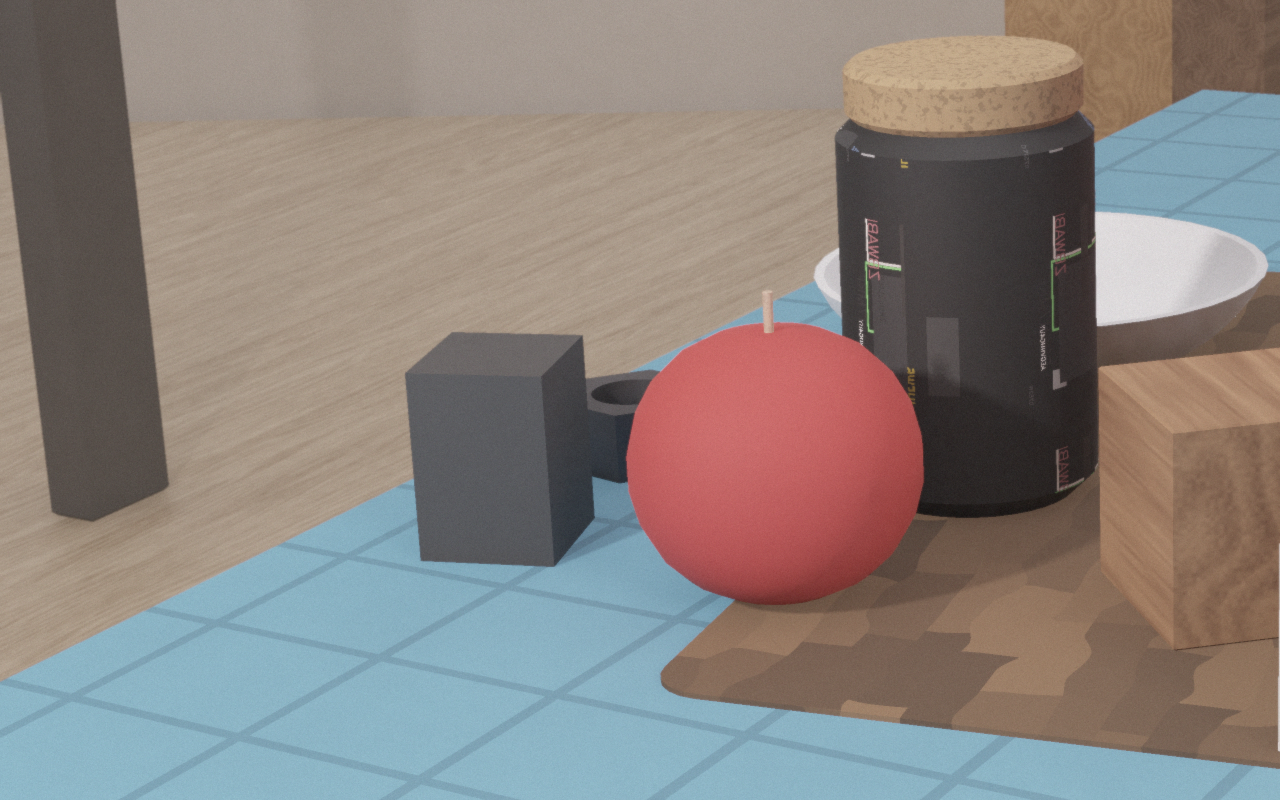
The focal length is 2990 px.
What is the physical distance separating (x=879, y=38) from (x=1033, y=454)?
11.797 feet

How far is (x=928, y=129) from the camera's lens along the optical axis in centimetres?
77.0

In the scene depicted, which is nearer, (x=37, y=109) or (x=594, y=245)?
(x=37, y=109)

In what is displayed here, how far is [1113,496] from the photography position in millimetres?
741

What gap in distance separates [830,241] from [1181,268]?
269.7 centimetres

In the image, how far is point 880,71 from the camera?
0.782 m

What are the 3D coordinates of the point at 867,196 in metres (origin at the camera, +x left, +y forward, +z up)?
(-0.060, 0.784, 0.053)

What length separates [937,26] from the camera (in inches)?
170.09

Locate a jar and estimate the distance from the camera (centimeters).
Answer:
(976,260), 77.5 centimeters

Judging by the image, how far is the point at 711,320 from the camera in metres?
3.346

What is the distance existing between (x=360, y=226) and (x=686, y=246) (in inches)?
18.14

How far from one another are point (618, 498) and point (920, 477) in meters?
0.124

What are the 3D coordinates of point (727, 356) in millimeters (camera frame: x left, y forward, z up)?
(-21, 729, 11)

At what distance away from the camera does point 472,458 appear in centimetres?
78.6

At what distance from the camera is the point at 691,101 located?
4.418 m

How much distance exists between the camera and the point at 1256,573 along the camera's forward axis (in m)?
0.705

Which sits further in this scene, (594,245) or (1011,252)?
(594,245)

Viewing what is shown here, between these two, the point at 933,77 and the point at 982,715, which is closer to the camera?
the point at 982,715
